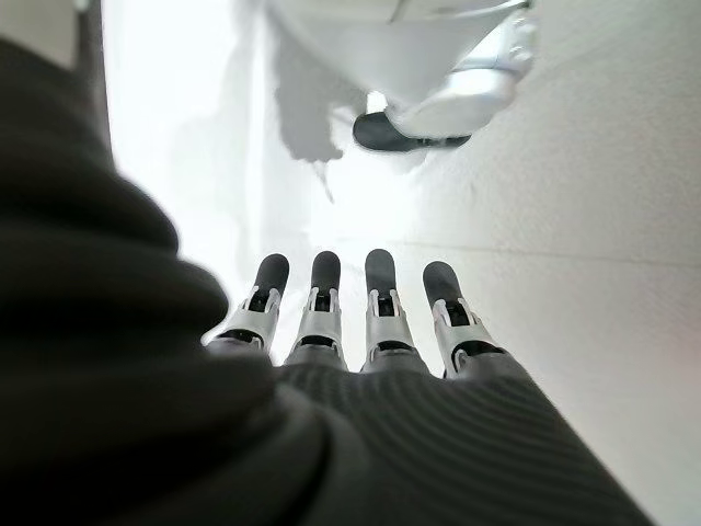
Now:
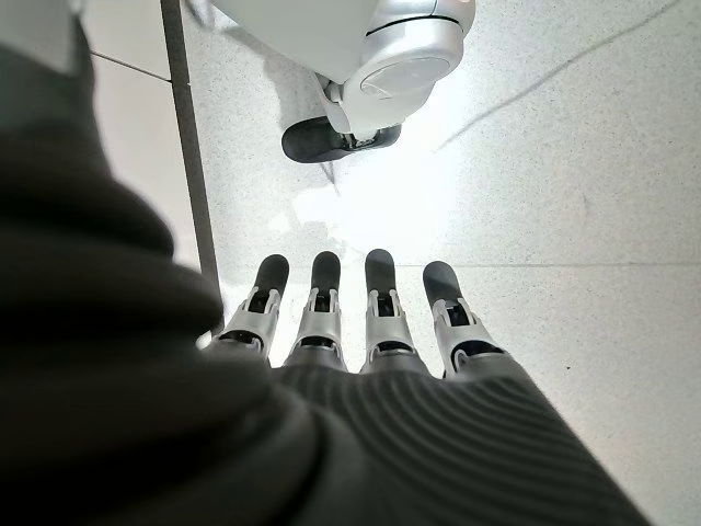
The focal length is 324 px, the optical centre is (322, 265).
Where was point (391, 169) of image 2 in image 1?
[283, 159]
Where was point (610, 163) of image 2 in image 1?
[482, 174]
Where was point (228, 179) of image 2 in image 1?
[122, 153]
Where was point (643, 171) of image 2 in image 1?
[512, 183]
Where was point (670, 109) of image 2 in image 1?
[540, 126]
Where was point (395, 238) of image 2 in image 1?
[287, 227]
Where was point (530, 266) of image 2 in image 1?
[410, 265]
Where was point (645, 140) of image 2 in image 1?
[515, 154]
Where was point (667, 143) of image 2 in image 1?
[536, 158]
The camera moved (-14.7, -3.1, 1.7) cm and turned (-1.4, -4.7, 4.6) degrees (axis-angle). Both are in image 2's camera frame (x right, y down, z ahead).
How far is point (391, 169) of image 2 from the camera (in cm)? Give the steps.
Match in image 1: (283, 159)
Lens distortion: small
Corrected for the turn = (283, 159) rotated by (1.4, 4.7, -4.6) degrees = (301, 153)
Parallax in x = 301 - 391 = -90 px
Pixels from centre = 301 - 322 = -21 px
Depth = (focal length * move right - pixels from centre * move ahead) / parallax = (324 * (-14.7) - (-21) * 1.7) / (-90) = (-4762.8 - (-35.7)) / (-90) = -4727.1 / (-90) = 52.5 cm
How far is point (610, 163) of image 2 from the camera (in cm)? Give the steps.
Match in image 1: (482, 174)
Lens distortion: small
Corrected for the turn = (482, 174) rotated by (1.4, 4.7, -4.6) degrees = (509, 147)
Parallax in x = 509 - 610 = -101 px
Pixels from centre = 509 - 322 = 187 px
Depth = (focal length * move right - pixels from centre * move ahead) / parallax = (324 * (-14.7) - 187 * 1.7) / (-101) = (-4762.8 - 317.9) / (-101) = -5080.7 / (-101) = 50.3 cm
